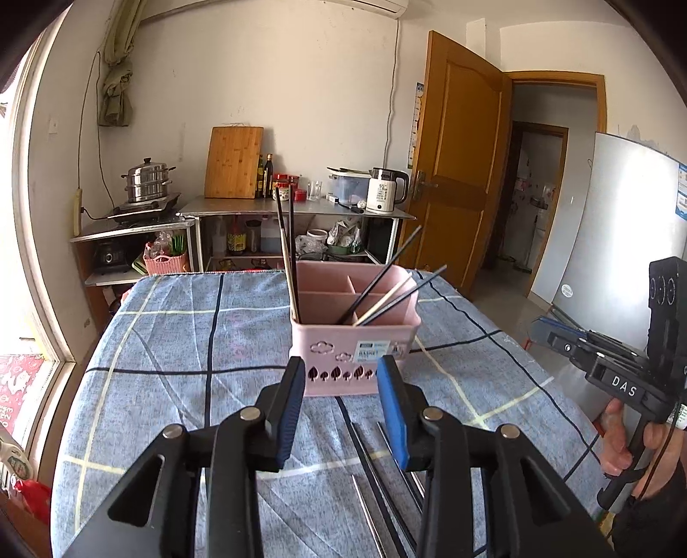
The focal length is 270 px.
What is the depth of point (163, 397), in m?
0.255
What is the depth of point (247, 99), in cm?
114.4
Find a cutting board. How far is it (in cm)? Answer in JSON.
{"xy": [235, 146], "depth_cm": 122.8}
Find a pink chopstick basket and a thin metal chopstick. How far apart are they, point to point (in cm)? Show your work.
Pink chopstick basket: pixel (339, 355), depth: about 28.8 cm
Thin metal chopstick: pixel (347, 314), depth: about 30.8 cm
Offset across the image: about 4.5 cm
Depth offset = 30.8 - 28.8 = 2.0 cm
Distance = sqrt(offset across the image^2 + depth offset^2) = sqrt(4.5^2 + 2.0^2) = 4.9 cm
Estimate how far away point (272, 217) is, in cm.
143.1
